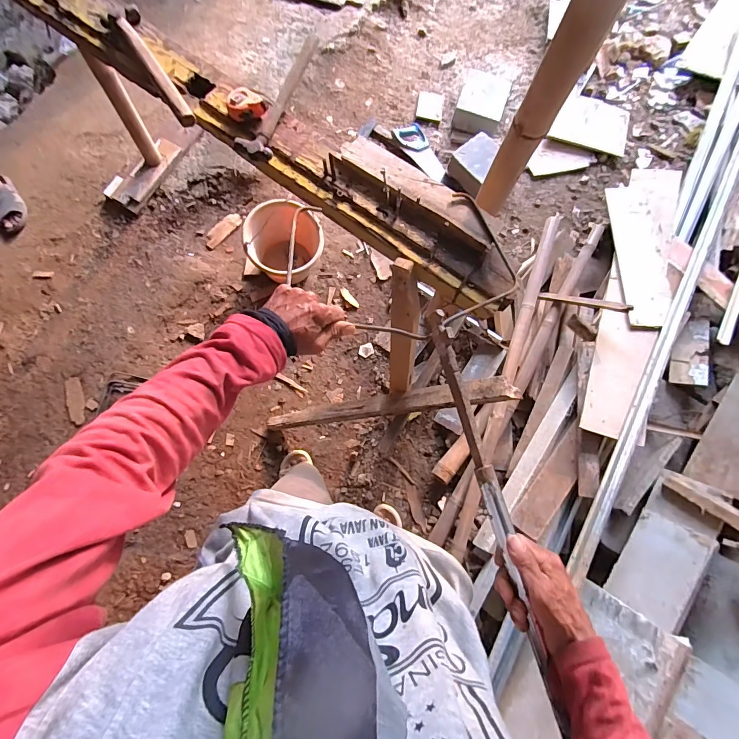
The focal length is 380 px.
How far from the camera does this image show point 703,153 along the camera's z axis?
1.742 meters

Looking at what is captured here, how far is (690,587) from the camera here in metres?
1.016

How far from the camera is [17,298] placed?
162.4 cm

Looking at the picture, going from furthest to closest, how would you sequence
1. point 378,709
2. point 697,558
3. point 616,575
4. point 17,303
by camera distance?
point 17,303
point 616,575
point 697,558
point 378,709

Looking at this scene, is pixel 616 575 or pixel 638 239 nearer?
pixel 616 575

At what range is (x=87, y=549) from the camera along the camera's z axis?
0.248 meters

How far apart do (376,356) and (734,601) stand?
1.298m

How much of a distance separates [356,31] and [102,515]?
98.57 inches

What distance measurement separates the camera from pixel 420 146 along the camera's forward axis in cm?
181.6

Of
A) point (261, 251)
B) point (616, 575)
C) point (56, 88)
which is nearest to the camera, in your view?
point (616, 575)

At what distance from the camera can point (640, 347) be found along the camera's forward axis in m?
1.328

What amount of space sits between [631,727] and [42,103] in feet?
9.745

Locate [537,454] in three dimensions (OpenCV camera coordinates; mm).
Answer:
(566, 285, 1287)

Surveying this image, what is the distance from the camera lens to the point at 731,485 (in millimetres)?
1173

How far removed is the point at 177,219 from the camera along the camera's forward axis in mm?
1645

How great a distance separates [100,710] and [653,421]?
1584 millimetres

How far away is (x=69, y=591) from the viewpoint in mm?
226

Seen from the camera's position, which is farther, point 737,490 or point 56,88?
point 56,88

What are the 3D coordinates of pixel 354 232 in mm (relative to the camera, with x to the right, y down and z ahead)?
(-28, -262, 728)

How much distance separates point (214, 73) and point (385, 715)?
3.384 feet

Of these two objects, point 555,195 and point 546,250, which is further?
point 555,195

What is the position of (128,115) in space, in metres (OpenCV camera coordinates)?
(-0.883, -0.930, 1.401)

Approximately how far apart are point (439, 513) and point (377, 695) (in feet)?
4.423
